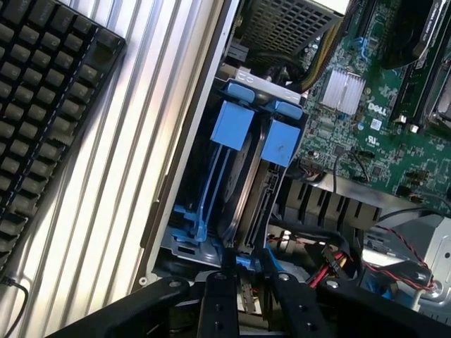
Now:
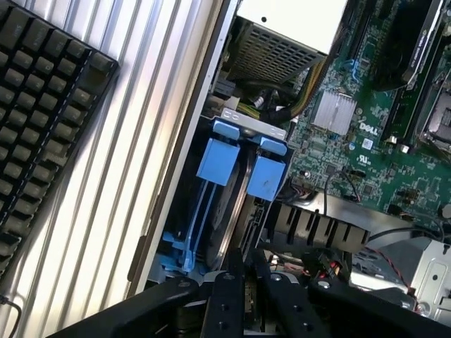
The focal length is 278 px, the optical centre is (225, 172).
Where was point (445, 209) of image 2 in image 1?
out of view
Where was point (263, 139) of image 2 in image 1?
[277, 102]
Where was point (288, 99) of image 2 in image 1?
[298, 73]
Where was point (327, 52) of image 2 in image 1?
[343, 13]
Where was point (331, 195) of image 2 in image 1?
[340, 176]
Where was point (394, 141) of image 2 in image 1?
[403, 121]
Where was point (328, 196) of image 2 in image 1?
[337, 177]
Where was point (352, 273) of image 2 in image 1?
[364, 250]
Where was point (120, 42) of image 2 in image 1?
[126, 21]
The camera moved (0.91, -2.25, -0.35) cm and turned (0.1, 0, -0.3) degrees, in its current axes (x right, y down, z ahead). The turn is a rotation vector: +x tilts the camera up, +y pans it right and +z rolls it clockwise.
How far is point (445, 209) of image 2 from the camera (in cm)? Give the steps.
Same point in image 1: out of view, so can't triangulate
Estimated depth ~ 36.8 cm
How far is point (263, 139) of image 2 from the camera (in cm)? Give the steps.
Same point in image 1: (277, 102)
Lens distortion: small
With the camera's turn undone = (277, 102) rotated by (-0.1, 0, 0.3) degrees = (277, 103)
Shift in y = 103 - 139 = -36 px
Pixels from centre = 103 - 172 = -69 px
Depth = (focal length * move down - pixels from centre * move ahead) / shift = (278 * (-2.25) - (-69) * (-0.35)) / (-36) = (-625.5 - 24.15) / (-36) = -649.65 / (-36) = 18.0 cm
